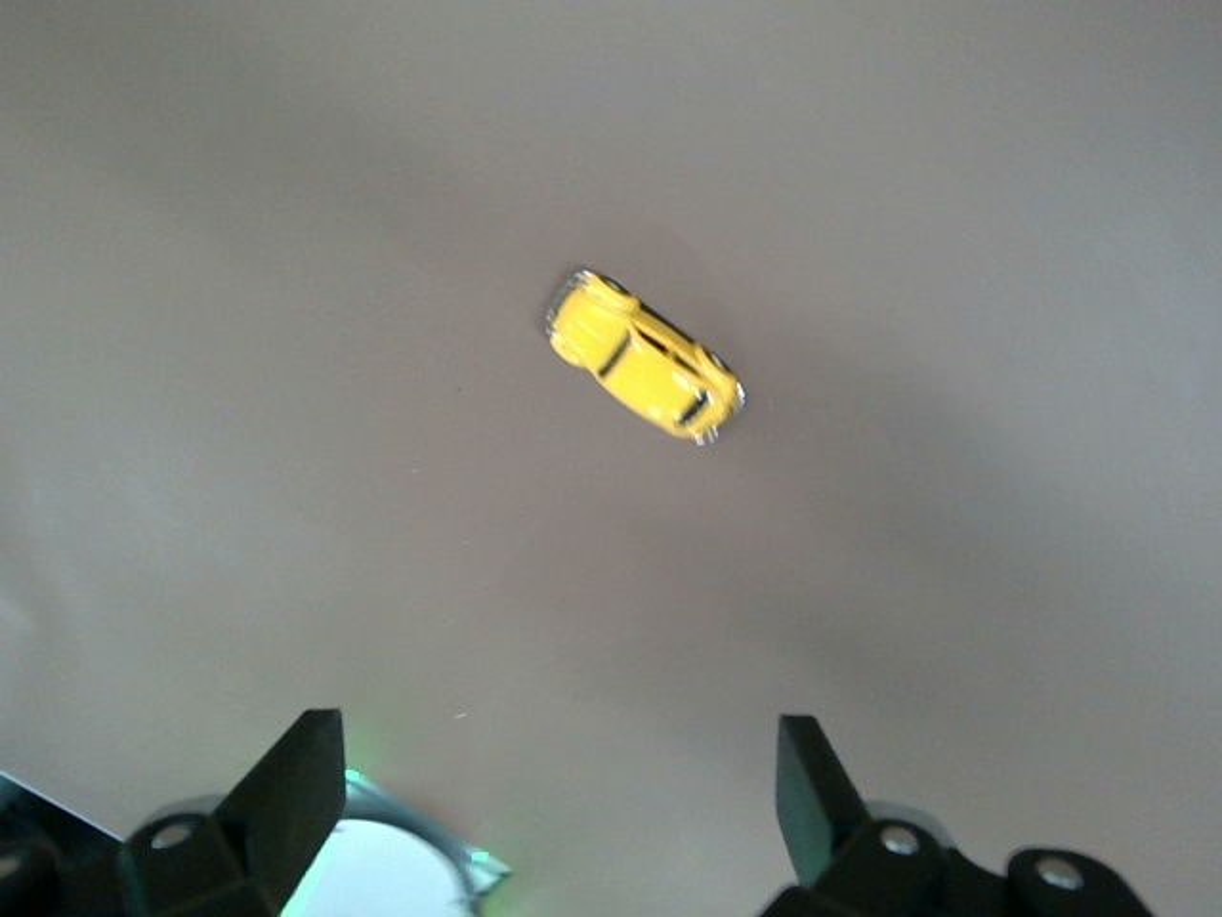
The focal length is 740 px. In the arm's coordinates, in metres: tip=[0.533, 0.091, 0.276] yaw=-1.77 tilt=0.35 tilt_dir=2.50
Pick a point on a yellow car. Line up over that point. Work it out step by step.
Yellow car: at (663, 373)
Going straight down, the gripper lands at: (660, 387)
Gap right in the image ≈ 0.001 m
Gap up in the image ≈ 0.006 m
Image right, in the arm's axes = (cos(yaw), sin(yaw)) = (cos(-1.77), sin(-1.77)) = (-0.198, -0.980)
Image up, in the arm's axes = (-sin(yaw), cos(yaw)) = (0.980, -0.198)
Move = gap right × image right + gap up × image up = 0.001 × (-0.198, -0.980) + 0.006 × (0.980, -0.198) = (0.006, -0.002) m
Target = tip + move = (0.533, 0.091) + (0.006, -0.002) = (0.539, 0.089) m
Distance to move = √(0.006² + (-0.002)²) = 0.006 m
Lined up already (within 0.02 m)? 0.006 < 0.02, so yes
